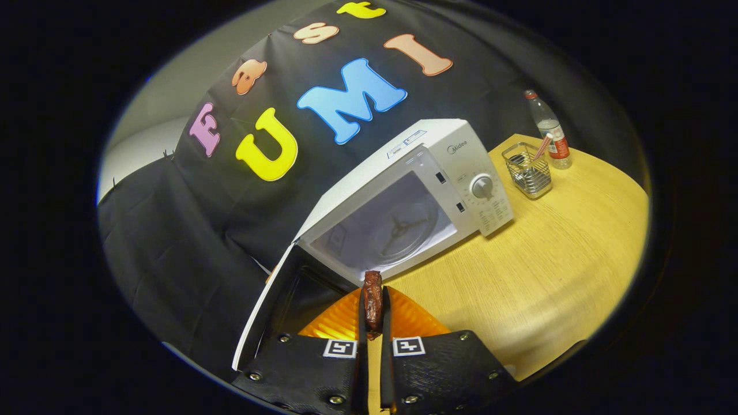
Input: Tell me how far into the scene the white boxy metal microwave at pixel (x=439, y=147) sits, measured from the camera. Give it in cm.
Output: 21.8 cm
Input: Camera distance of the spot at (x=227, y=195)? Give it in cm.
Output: 74.7 cm
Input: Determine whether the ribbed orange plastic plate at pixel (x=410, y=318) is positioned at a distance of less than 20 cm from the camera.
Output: yes
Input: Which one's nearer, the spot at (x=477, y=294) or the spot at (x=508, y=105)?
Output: the spot at (x=477, y=294)
